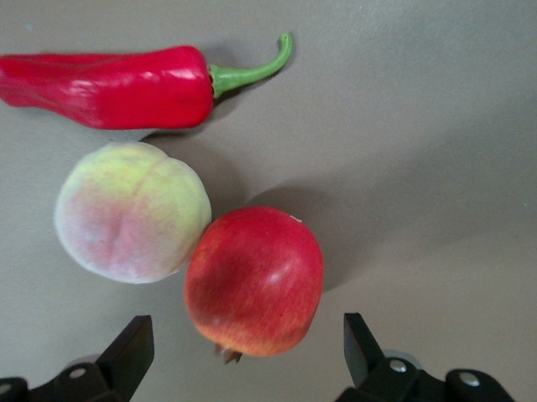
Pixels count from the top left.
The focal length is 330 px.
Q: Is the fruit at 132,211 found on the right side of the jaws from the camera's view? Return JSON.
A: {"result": false}
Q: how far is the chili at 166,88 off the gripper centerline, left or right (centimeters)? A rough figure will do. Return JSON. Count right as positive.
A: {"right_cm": -4}
